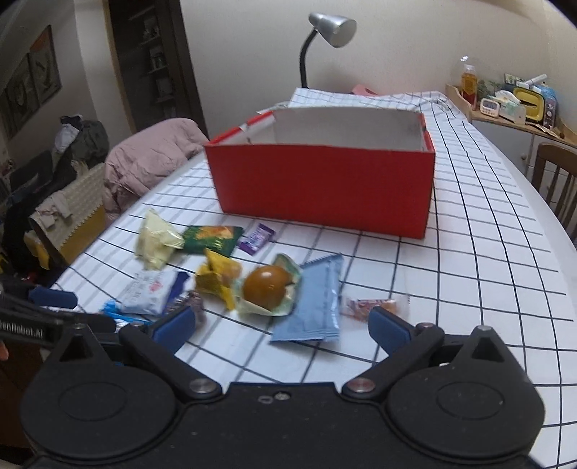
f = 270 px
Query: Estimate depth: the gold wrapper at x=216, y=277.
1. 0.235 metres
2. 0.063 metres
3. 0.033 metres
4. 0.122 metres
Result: 1. 0.235 metres
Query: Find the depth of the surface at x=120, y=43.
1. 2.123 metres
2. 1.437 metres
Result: 1. 2.123 metres
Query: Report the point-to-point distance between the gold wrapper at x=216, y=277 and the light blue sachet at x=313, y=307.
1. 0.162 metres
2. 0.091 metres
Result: 2. 0.091 metres
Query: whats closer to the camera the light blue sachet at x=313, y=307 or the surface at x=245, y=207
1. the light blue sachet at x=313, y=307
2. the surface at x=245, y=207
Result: 1. the light blue sachet at x=313, y=307
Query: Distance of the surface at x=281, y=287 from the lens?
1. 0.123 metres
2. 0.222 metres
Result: 2. 0.222 metres
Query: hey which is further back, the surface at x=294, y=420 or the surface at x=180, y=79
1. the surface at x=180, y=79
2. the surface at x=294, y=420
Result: 1. the surface at x=180, y=79
